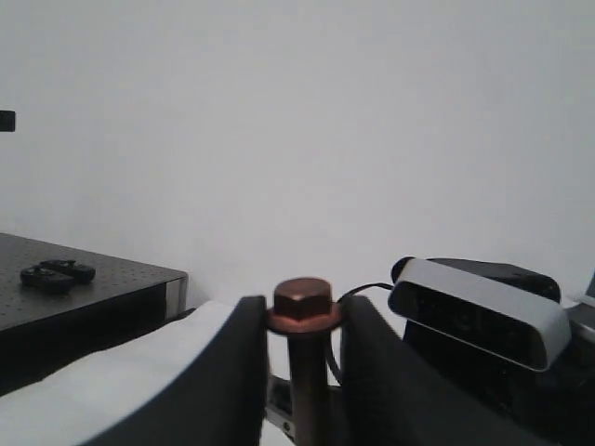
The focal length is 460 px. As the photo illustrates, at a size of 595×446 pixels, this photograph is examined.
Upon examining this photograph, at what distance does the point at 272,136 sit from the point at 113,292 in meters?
0.383

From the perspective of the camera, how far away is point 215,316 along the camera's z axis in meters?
0.839

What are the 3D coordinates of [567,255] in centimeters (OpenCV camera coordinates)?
(40.7, 8.0, 69.9)

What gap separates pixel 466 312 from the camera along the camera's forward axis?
0.199m

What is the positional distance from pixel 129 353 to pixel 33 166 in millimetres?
619

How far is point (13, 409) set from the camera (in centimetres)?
49.4

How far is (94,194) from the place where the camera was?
3.297 ft

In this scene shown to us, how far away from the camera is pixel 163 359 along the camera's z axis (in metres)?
0.651

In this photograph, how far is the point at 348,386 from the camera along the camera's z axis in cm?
10.5

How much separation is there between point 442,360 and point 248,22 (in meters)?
0.769

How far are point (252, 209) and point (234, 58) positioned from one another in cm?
28.7

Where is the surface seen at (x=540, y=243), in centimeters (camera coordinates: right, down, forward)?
(37.2, 6.2, 71.1)

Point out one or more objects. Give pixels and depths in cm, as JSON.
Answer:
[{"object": "bolt", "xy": [299, 301], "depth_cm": 11.0}]

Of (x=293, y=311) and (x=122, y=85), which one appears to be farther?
(x=122, y=85)

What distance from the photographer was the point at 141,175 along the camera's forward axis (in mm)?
956

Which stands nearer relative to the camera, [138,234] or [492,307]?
[492,307]

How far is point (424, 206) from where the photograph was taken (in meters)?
0.765
